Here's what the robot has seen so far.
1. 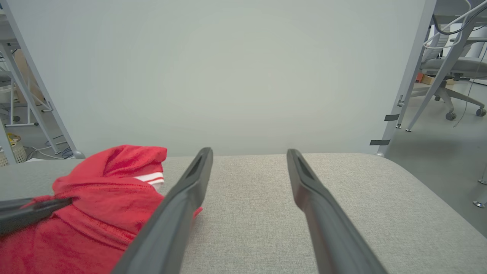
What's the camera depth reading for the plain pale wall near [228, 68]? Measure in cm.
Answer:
55.6
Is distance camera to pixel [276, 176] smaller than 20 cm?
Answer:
No
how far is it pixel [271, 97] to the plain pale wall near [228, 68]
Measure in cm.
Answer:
15.8
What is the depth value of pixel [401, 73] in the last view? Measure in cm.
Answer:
53.6
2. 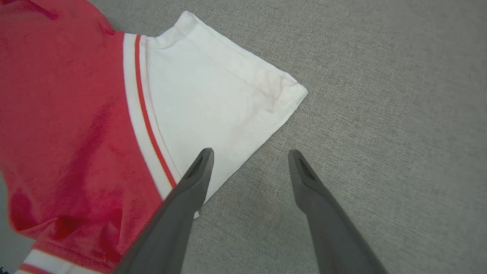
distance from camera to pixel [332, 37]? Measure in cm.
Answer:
15.3
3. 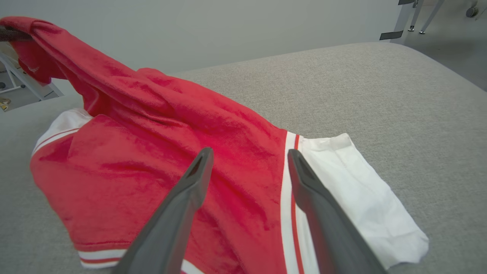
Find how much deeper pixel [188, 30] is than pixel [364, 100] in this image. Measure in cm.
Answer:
29.6
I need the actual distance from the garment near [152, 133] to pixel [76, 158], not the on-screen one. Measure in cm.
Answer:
7.9
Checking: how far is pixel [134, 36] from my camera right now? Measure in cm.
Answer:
54.5
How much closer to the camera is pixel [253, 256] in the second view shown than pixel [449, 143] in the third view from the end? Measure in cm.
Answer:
121.8
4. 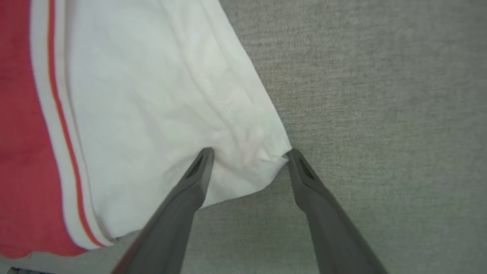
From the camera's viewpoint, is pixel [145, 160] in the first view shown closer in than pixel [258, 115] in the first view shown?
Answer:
Yes
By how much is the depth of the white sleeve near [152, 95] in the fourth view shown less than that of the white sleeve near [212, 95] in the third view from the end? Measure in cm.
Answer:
5.7
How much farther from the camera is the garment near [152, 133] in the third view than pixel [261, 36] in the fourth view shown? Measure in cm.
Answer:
12.6
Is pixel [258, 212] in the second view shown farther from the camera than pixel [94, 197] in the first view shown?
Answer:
No
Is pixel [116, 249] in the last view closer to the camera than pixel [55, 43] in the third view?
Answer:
Yes
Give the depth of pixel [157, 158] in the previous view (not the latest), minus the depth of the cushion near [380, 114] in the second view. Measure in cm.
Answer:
4.5
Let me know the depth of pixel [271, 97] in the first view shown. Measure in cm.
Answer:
58.9
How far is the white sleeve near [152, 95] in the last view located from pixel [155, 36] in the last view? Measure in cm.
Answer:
2.7
